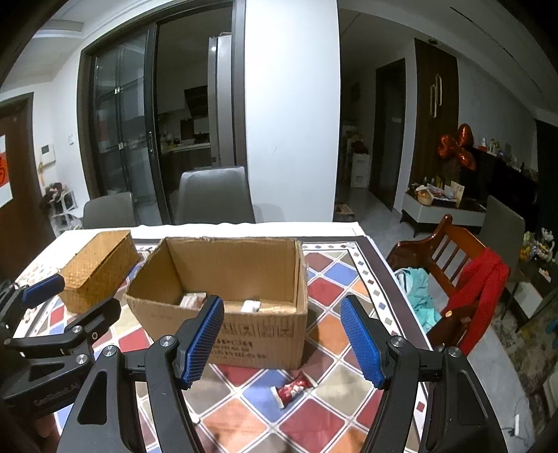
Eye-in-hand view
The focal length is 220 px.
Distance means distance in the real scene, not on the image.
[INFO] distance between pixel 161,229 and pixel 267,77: 42.1in
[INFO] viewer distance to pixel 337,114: 45.8in
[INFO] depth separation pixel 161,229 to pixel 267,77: 13.6in
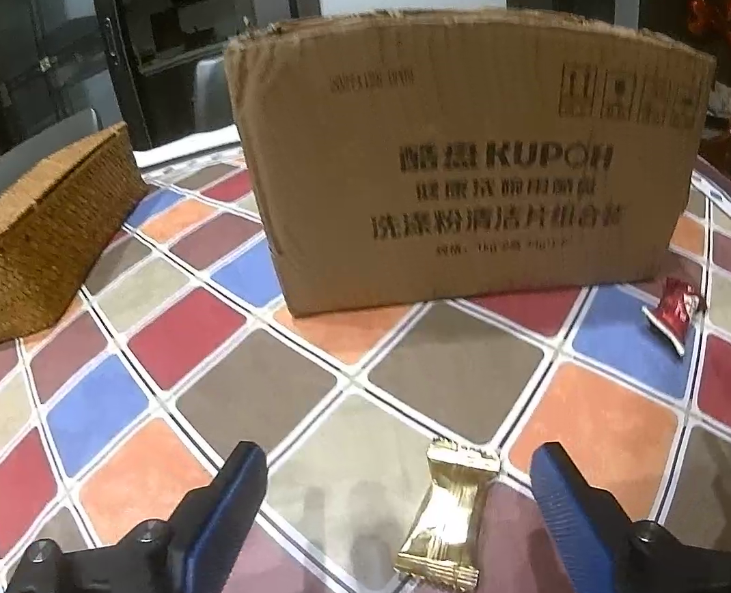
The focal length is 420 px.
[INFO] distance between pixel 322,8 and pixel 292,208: 49.5in
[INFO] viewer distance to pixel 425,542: 5.1in
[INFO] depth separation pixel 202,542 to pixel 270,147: 4.1in
